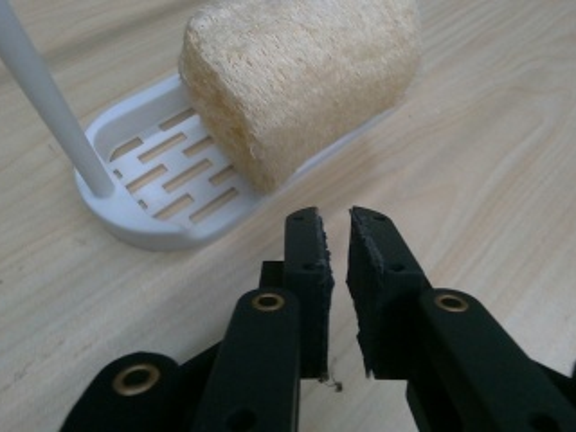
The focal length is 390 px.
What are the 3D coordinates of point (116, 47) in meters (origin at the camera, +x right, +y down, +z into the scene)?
(-0.085, -0.083, 0.195)

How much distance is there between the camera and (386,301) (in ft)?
0.26

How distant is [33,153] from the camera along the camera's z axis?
0.535 feet

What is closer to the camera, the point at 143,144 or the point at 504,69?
the point at 143,144

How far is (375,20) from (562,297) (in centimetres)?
12.8

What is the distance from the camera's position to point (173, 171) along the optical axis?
0.16 m

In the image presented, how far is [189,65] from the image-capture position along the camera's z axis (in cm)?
12.6

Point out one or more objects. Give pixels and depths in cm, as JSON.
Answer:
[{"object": "sponge", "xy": [301, 81], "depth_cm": 11.9}]

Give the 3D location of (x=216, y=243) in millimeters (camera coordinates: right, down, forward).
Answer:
(-27, 11, 150)

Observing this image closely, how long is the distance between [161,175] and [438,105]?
0.450 ft

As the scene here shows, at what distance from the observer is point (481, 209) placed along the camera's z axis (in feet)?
0.55

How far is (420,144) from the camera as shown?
0.18m

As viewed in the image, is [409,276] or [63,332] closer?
[409,276]

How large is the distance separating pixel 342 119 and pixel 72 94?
127mm

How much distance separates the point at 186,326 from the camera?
5.33 inches

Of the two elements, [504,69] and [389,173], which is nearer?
[389,173]

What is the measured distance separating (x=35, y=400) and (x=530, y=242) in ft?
0.62

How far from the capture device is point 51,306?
13.5 cm
